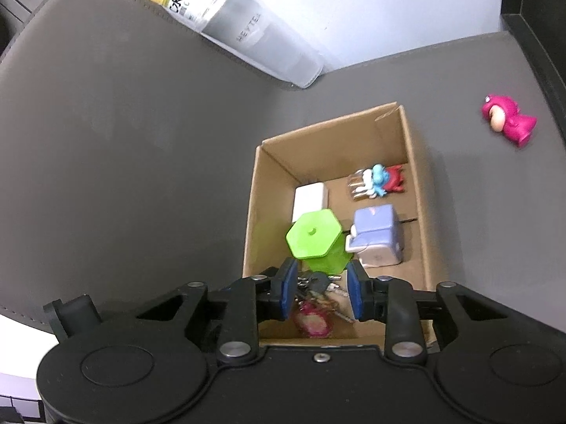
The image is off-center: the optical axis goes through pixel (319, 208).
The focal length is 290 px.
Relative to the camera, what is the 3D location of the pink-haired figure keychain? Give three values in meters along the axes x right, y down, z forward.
(0.193, -0.097, 0.263)

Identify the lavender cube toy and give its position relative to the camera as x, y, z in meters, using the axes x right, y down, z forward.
(0.050, 0.035, 0.262)

